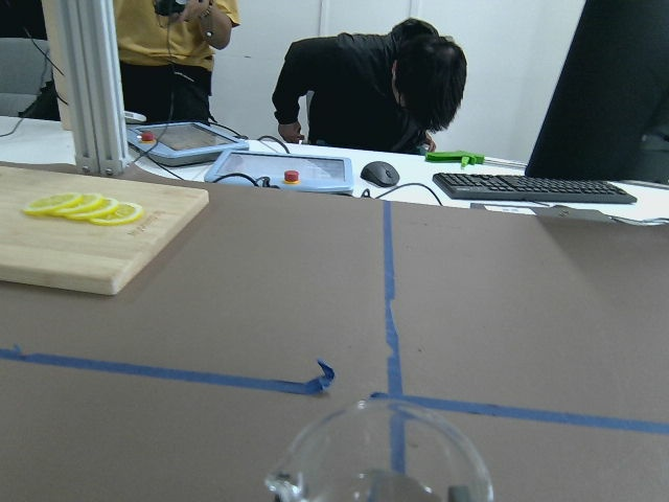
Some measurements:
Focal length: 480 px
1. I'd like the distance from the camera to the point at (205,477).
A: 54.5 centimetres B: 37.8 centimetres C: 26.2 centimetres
C: 26.2 centimetres
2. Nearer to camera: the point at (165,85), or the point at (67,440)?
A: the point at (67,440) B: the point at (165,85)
A: the point at (67,440)
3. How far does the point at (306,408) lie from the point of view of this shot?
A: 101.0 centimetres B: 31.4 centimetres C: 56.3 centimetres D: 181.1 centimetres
B: 31.4 centimetres
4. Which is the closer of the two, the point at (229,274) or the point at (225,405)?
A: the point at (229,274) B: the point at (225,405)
B: the point at (225,405)
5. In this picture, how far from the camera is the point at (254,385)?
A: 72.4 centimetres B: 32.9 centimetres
B: 32.9 centimetres
